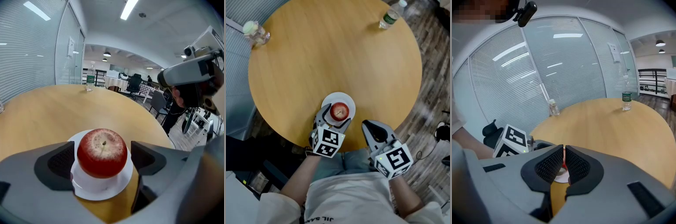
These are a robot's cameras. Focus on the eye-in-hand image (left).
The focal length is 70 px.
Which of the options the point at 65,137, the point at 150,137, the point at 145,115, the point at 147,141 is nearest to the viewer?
the point at 65,137

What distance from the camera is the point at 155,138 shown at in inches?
8.39

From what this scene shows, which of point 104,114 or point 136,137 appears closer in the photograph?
point 136,137

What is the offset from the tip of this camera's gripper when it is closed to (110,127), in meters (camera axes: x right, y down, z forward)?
(0.000, -0.002, 0.106)

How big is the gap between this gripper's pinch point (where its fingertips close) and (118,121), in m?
0.147

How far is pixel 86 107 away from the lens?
0.930 ft

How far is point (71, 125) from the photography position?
181 mm

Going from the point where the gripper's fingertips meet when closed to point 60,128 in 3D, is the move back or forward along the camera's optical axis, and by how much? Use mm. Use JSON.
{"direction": "forward", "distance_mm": 47}

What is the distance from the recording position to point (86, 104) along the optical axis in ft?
1.007

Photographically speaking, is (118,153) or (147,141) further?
(147,141)

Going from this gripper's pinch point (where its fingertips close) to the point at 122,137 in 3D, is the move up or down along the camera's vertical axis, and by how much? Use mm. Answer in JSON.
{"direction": "down", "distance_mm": 23}

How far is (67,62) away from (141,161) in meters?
1.923

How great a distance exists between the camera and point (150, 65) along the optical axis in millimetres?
4273

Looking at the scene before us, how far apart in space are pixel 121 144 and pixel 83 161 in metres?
0.059

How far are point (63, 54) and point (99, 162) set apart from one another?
176.2cm

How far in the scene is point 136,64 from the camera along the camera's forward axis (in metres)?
4.101

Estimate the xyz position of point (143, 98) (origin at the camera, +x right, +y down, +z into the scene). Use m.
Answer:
(1.852, -0.766, 3.681)

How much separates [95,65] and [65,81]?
130.26 inches

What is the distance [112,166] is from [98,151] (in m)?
0.027

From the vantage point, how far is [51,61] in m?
0.604

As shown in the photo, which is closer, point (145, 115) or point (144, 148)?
point (144, 148)

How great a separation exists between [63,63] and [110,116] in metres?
1.597

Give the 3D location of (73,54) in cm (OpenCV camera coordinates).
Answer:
(-101.5, -163.9, 128.9)

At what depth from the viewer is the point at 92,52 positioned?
3113mm

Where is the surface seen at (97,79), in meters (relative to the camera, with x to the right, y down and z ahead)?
(-0.748, -1.797, 3.335)

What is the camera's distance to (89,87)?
1.621ft

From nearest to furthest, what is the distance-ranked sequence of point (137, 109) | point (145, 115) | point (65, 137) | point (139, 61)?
point (65, 137)
point (145, 115)
point (137, 109)
point (139, 61)
